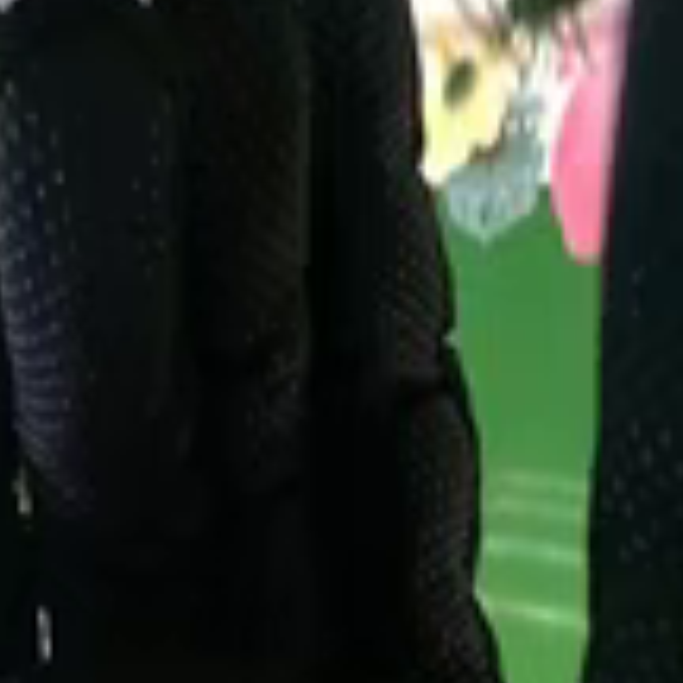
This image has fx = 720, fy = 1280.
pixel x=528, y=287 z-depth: 143 cm
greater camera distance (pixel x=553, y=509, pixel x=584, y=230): pixel x=553, y=509
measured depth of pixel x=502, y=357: 143 cm
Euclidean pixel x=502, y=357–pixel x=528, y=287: 9 cm
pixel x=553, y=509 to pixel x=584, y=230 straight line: 120 cm
